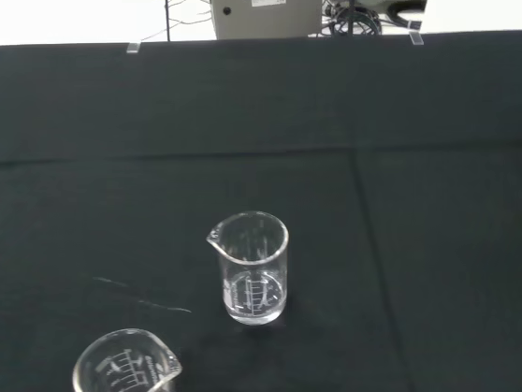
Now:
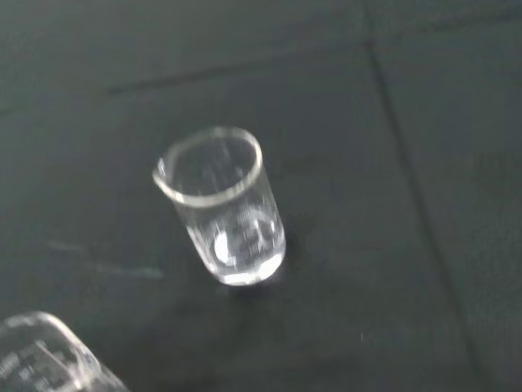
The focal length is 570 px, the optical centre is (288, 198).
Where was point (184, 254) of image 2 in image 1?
[208, 298]
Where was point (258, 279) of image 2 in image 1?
[266, 322]
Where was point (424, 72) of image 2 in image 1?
[390, 183]
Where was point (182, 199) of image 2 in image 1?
[229, 259]
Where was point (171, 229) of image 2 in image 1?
[197, 278]
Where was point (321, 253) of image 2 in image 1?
[311, 309]
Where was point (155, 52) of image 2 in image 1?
[180, 132]
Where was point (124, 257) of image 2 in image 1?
[160, 295]
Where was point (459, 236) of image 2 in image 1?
[409, 308]
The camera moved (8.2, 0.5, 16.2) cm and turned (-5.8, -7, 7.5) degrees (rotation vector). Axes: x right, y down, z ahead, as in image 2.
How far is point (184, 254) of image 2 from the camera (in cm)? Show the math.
Match in image 1: (208, 298)
Lens distortion: small
With the camera's turn undone = (208, 298) rotated by (5.8, 7, -7.5) degrees = (288, 244)
Shift in x = 288 − 184 = 104 px
Pixels from centre = 288 − 288 = 0 px
Depth = (focal length × move right − pixels from centre × move ahead) / shift = (570 × 8.2 − 0 × 16.2) / 104 = (4674 − 0) / 104 = 4674 / 104 = 44.9 cm
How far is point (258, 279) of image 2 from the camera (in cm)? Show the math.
Match in image 1: (266, 322)
Lens distortion: small
With the camera's turn undone = (266, 322) rotated by (5.8, 7, -7.5) degrees = (348, 260)
Shift in x = 348 − 258 = 90 px
Pixels from centre = 348 − 288 = 60 px
Depth = (focal length × move right − pixels from centre × move ahead) / shift = (570 × 8.2 − 60 × 16.2) / 90 = (4674 − 972) / 90 = 3702 / 90 = 41.1 cm
